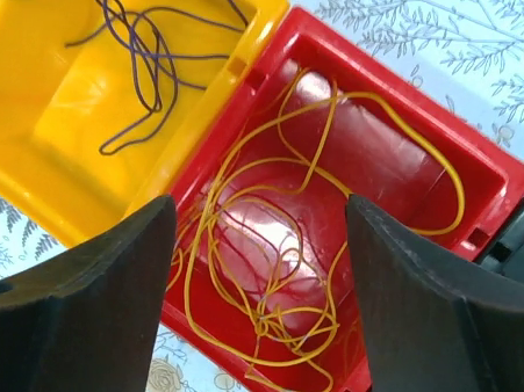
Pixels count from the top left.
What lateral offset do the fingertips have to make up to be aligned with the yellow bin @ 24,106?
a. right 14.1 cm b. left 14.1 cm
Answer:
b.
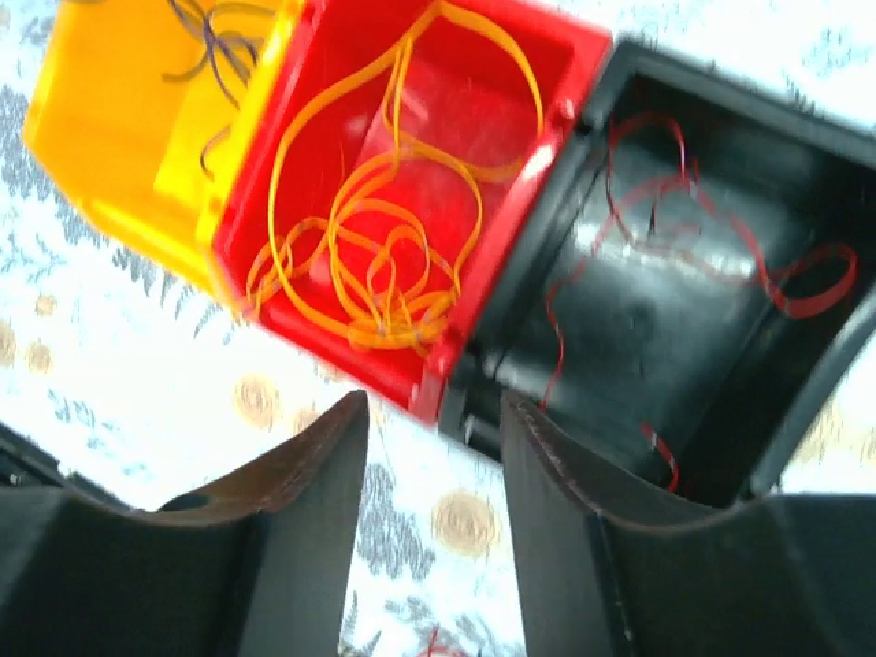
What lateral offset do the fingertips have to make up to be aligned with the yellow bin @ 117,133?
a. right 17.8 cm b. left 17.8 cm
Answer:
b.
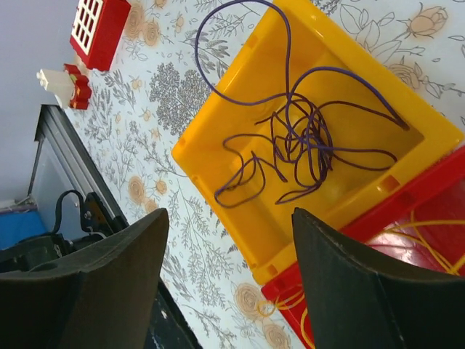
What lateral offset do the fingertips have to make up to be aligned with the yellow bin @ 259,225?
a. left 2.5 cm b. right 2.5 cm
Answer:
b.
